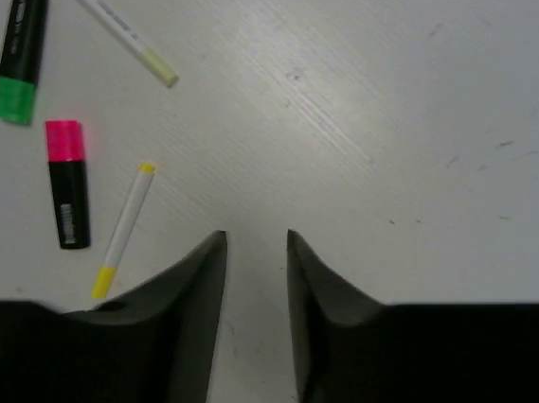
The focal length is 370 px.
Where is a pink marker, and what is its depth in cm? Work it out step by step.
Location: (62, 134)
Opposite edges: (62, 120), (75, 248)
Apparent span = √((75 - 62)² + (248 - 120)²) = 129 px
Actual span ≈ 10.4 cm
Distance = focal length · actual span / apparent span = 370 · 10.4 / 129 = 29.8 cm
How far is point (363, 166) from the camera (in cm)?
30.4
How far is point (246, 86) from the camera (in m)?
0.299
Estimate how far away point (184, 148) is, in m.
0.305
